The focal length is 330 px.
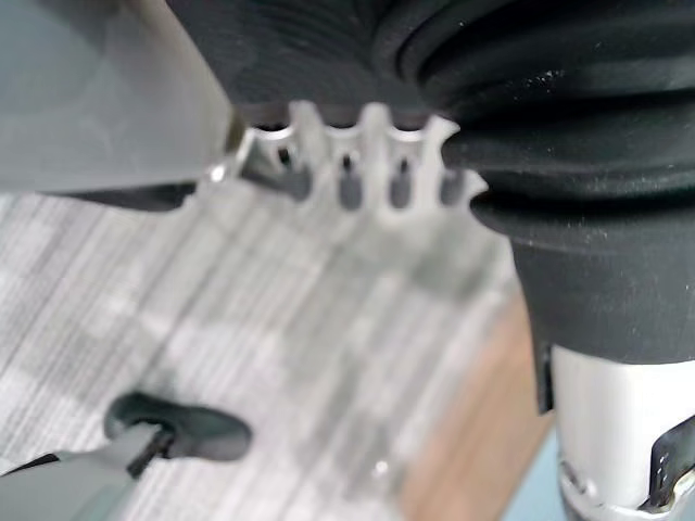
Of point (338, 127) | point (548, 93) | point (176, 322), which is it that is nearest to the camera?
point (548, 93)

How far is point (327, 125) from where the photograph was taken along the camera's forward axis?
0.116m

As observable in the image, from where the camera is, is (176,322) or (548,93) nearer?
(548,93)

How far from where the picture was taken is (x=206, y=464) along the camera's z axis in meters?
0.481

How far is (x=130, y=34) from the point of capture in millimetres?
127

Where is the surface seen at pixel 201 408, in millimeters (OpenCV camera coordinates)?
(-223, 199, 470)

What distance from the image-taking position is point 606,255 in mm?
61

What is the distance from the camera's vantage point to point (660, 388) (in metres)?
0.074

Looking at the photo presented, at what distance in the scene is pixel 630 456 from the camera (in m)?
0.086

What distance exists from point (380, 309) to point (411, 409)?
0.179 m

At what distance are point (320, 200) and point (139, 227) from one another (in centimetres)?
23.9

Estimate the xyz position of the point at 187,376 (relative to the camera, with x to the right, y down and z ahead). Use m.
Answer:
(-0.240, 0.150, 0.463)

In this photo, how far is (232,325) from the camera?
1.531ft

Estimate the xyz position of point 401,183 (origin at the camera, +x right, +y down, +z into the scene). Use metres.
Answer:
(0.022, -0.043, 0.165)

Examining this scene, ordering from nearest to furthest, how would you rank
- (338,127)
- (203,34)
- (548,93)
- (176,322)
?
1. (548,93)
2. (203,34)
3. (338,127)
4. (176,322)

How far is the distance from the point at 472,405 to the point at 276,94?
21.55 inches

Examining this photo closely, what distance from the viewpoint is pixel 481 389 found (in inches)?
20.75

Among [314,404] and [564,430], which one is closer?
[564,430]

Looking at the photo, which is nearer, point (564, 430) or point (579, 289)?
point (579, 289)

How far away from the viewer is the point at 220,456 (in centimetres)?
48.0

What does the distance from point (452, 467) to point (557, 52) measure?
56.3 cm

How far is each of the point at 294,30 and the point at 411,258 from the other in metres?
0.460

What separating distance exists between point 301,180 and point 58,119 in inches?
3.68
